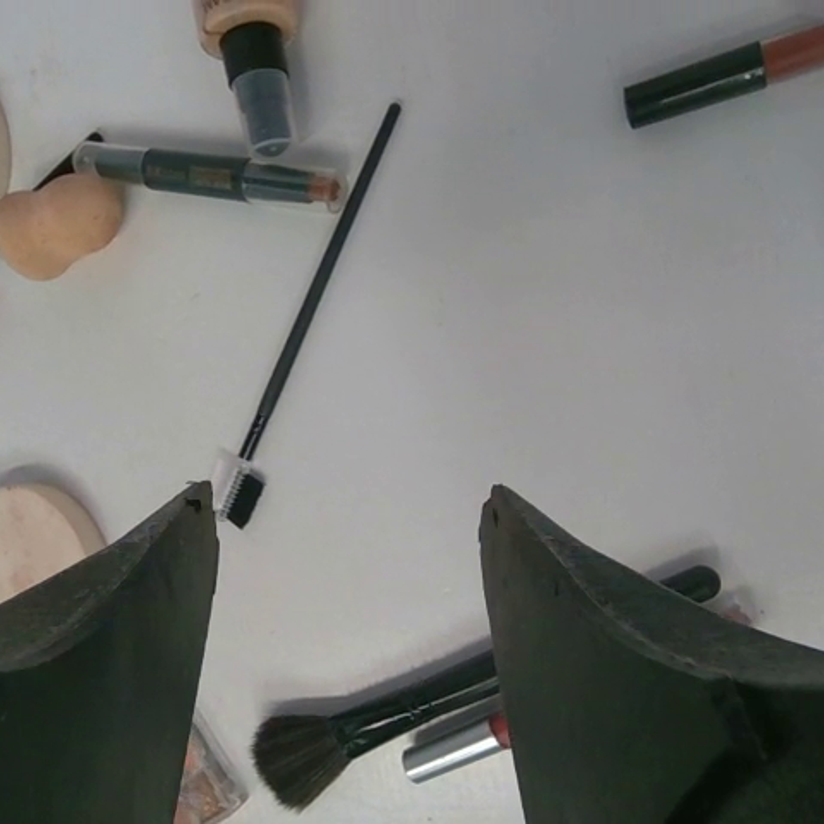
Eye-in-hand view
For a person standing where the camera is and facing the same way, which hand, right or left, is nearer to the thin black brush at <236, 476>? Left
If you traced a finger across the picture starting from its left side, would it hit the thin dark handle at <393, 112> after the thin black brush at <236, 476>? Yes
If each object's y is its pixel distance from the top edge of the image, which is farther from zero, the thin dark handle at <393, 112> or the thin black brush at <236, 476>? The thin black brush
